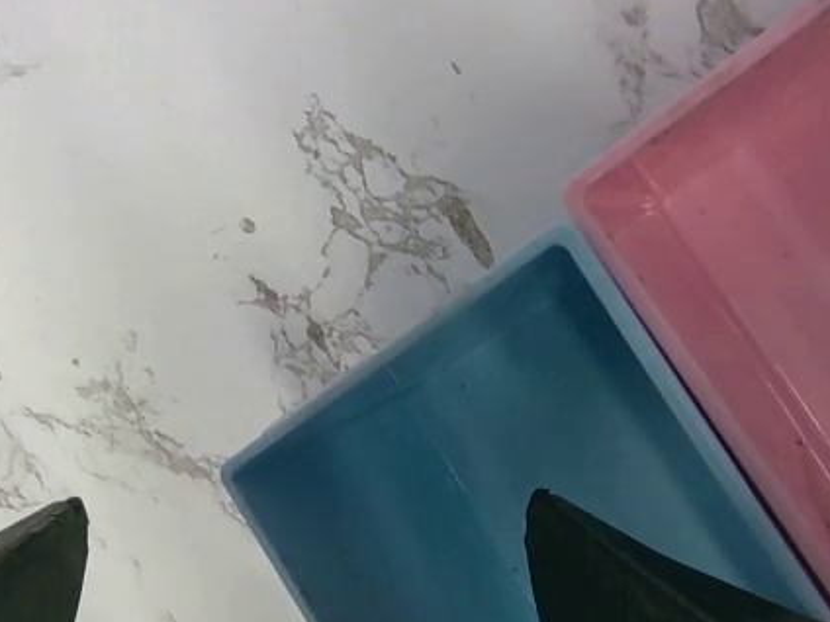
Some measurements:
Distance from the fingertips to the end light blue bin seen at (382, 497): 1 inch.
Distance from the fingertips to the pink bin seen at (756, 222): 4 inches.
